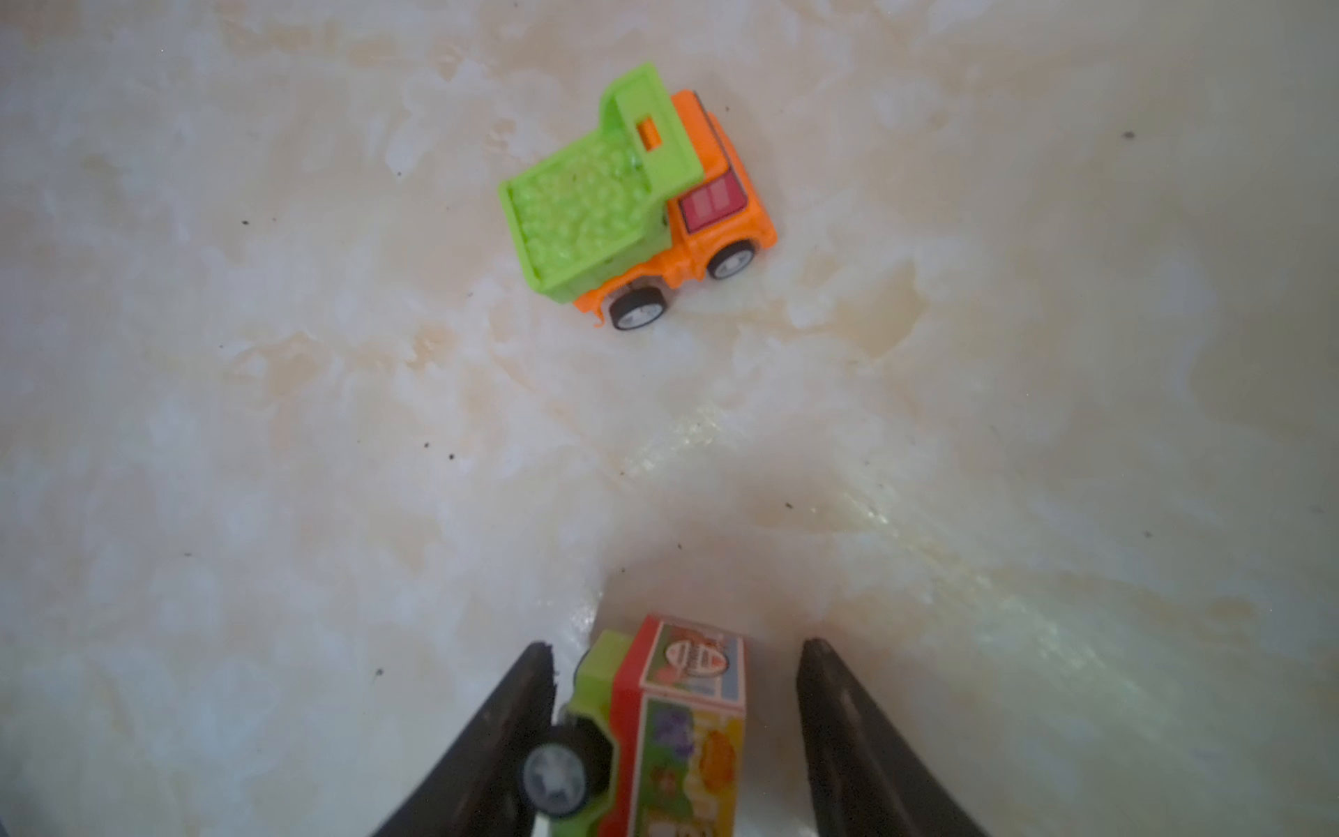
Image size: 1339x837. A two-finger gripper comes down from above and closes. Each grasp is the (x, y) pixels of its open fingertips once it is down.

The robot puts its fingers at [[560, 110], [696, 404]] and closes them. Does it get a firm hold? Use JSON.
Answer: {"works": true}

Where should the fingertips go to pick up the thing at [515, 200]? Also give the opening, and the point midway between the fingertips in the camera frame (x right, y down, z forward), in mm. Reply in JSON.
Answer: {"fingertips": [[500, 285], [814, 143]], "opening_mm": 78, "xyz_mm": [-7, -38, 107]}

